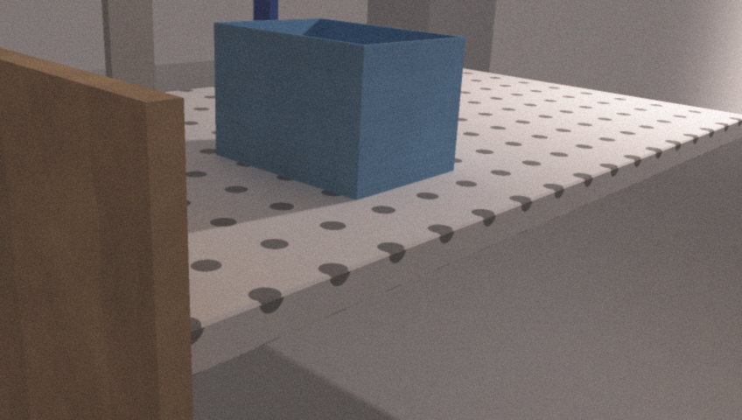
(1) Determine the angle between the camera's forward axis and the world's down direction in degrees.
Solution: 71°
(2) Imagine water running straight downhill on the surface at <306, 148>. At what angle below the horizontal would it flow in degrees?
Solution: 90°
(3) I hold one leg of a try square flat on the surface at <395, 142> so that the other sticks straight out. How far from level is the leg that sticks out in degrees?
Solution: 0°
